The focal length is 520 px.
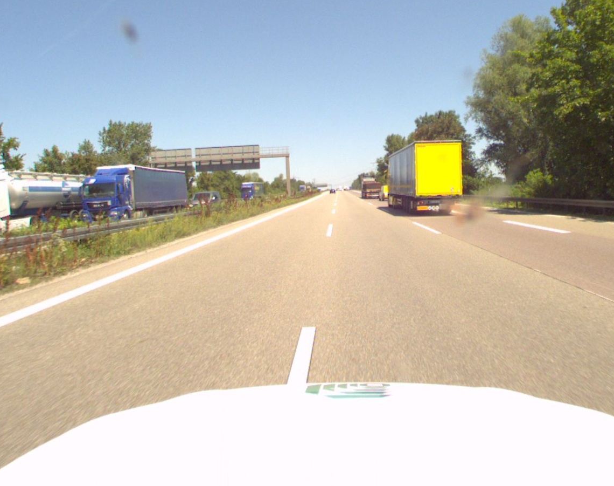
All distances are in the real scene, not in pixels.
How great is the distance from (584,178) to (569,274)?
2006 cm

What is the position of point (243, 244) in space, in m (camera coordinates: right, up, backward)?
(-1.83, 0.01, -15.90)

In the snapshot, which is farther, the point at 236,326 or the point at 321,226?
the point at 321,226

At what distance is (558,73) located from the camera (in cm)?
2458

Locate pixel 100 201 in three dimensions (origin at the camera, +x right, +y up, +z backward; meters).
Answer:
(-14.04, 2.96, -36.88)

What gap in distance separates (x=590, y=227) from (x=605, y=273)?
10132 millimetres

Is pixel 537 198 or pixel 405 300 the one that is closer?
pixel 405 300

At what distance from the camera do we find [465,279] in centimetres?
868

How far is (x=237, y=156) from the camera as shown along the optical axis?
76324 mm

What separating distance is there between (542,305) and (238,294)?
4.30 meters

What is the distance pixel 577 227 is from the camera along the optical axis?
58.1ft

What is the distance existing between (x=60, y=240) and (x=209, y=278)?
382 cm

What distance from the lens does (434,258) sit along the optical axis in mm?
11325

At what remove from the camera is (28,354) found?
5494 mm

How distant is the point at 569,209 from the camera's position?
2874cm

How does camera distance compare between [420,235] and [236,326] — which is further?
[420,235]

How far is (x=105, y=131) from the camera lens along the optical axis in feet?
254

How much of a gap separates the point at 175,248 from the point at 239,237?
134 inches

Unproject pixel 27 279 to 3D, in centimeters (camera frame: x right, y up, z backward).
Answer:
(-523, -62, -1037)

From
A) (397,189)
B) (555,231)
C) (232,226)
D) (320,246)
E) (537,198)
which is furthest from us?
(397,189)

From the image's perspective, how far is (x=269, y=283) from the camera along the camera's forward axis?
29.2ft

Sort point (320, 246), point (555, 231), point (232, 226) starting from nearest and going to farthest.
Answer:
point (320, 246), point (555, 231), point (232, 226)

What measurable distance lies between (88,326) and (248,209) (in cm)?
2789
